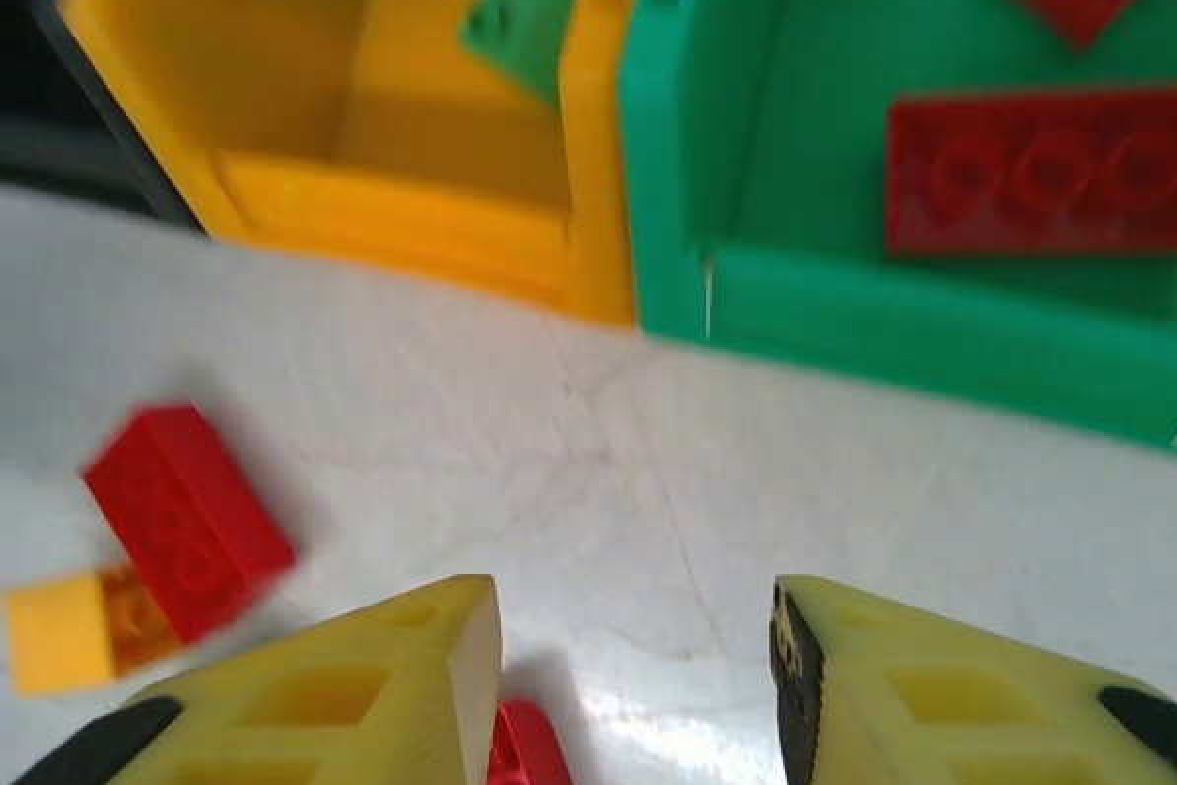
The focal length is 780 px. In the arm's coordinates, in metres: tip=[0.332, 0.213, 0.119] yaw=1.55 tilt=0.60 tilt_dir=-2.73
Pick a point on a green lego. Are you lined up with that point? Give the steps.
Green lego: at (519, 20)
Spot straight below the gripper: (749, 495)
Error right in the picture ≈ -0.046 m
Error up in the picture ≈ 0.112 m
Picture right, in the arm's axes = (cos(yaw), sin(yaw)) = (cos(1.55), sin(1.55)) = (0.021, 1.000)
Picture up, in the arm's axes = (-sin(yaw), cos(yaw)) = (-1.000, 0.021)
Move = error right · picture right + error up · picture up = -0.046 · (0.021, 1.000) + 0.112 · (-1.000, 0.021) = (-0.113, -0.044) m
Target = tip + move = (0.332, 0.213) + (-0.113, -0.044) = (0.219, 0.169) m
Length of the move = √((-0.113)² + (-0.044)²) = 0.121 m
Lined up (within 0.02 m)? 0.121 ≥ 0.02, so no
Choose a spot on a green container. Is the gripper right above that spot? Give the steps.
Green container: at (781, 24)
Spot straight below the gripper: (749, 495)
Error right in the picture ≈ 0.012 m
Error up in the picture ≈ 0.115 m
Picture right, in the arm's axes = (cos(yaw), sin(yaw)) = (cos(1.55), sin(1.55)) = (0.021, 1.000)
Picture up, in the arm's axes = (-sin(yaw), cos(yaw)) = (-1.000, 0.021)
Move = error right · picture right + error up · picture up = 0.012 · (0.021, 1.000) + 0.115 · (-1.000, 0.021) = (-0.115, 0.014) m
Target = tip + move = (0.332, 0.213) + (-0.115, 0.014) = (0.217, 0.227) m
Length of the move = √((-0.115)² + 0.014²) = 0.116 m
Lined up (within 0.02 m)? 0.116 ≥ 0.02, so no
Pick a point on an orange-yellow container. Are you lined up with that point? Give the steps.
Orange-yellow container: at (286, 66)
Spot straight below the gripper: (749, 495)
Error right in the picture ≈ -0.115 m
Error up in the picture ≈ 0.112 m
Picture right, in the arm's axes = (cos(yaw), sin(yaw)) = (cos(1.55), sin(1.55)) = (0.021, 1.000)
Picture up, in the arm's axes = (-sin(yaw), cos(yaw)) = (-1.000, 0.021)
Move = error right · picture right + error up · picture up = -0.115 · (0.021, 1.000) + 0.112 · (-1.000, 0.021) = (-0.114, -0.113) m
Target = tip + move = (0.332, 0.213) + (-0.114, -0.113) = (0.218, 0.100) m
Length of the move = √((-0.114)² + (-0.113)²) = 0.161 m
Lined up (within 0.02 m)? 0.161 ≥ 0.02, so no
